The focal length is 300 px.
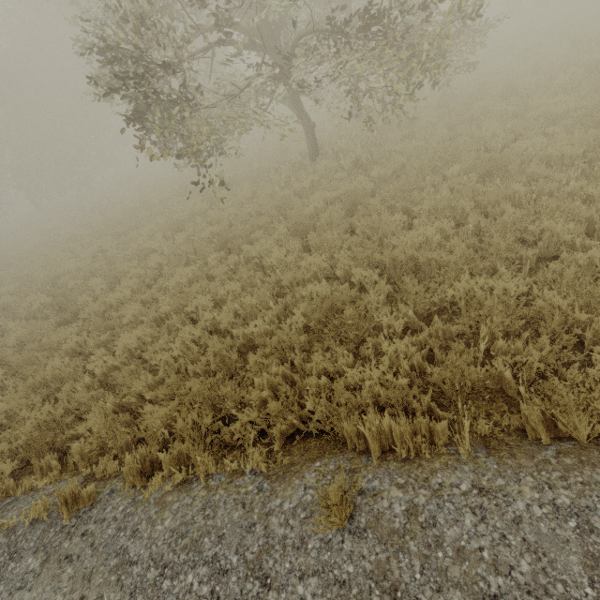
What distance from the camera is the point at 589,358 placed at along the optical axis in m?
3.38

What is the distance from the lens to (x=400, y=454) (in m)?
3.03

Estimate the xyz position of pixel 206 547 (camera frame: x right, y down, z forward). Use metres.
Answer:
(-0.84, 2.23, 2.71)

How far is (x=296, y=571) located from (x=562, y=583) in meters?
1.79

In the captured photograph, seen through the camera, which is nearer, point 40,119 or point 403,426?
point 403,426

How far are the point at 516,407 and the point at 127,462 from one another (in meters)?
4.42

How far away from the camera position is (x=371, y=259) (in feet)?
19.1

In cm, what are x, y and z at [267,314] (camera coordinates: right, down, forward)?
(-58, 26, 538)

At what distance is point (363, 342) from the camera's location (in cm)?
466

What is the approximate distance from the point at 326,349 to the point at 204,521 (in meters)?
2.69

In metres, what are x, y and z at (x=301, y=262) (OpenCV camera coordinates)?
(0.03, -0.83, 6.57)

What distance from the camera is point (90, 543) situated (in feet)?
10.1

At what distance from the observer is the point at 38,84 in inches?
1075

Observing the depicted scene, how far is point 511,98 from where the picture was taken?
1021 cm

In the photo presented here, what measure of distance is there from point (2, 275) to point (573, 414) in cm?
2125

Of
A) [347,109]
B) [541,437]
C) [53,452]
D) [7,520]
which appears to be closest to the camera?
[541,437]

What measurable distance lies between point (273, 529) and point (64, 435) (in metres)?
4.19

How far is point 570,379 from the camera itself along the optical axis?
3.17 m

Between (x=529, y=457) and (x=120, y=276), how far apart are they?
32.6ft

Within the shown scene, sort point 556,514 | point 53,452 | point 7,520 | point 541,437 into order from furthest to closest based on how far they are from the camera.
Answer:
point 53,452 > point 7,520 > point 541,437 > point 556,514

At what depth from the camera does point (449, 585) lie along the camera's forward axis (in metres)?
2.06

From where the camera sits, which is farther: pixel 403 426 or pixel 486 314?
pixel 486 314

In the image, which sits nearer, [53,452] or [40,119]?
[53,452]
